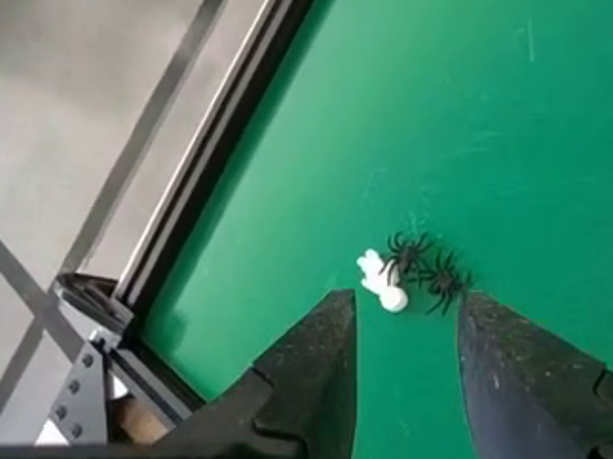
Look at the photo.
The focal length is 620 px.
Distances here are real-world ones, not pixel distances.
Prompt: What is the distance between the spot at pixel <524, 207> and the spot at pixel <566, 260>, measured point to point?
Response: ~3.3 centimeters

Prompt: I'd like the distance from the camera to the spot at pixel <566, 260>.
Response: ~28.5 centimeters

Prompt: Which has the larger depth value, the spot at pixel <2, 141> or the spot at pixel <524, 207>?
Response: the spot at pixel <2, 141>

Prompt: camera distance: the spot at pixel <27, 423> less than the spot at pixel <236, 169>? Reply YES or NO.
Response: NO

